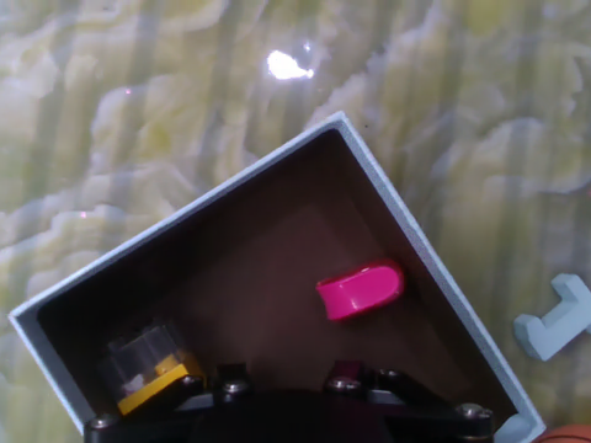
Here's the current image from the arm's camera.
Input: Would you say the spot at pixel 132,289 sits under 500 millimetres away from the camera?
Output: Yep
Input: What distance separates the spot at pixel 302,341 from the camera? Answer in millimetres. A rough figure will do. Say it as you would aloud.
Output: Two hundred seventy-seven millimetres
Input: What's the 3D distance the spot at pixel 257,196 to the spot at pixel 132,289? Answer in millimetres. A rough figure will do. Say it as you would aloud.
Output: Seventy-six millimetres
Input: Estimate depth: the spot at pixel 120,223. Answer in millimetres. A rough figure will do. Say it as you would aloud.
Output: Two hundred seventy-six millimetres
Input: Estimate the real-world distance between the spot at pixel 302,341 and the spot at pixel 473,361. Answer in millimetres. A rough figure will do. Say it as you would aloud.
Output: Eighty-two millimetres
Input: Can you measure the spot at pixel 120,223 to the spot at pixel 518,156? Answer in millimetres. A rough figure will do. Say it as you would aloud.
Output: Two hundred eight millimetres
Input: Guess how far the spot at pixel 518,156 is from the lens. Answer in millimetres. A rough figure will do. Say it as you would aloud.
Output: Two hundred ninety-three millimetres
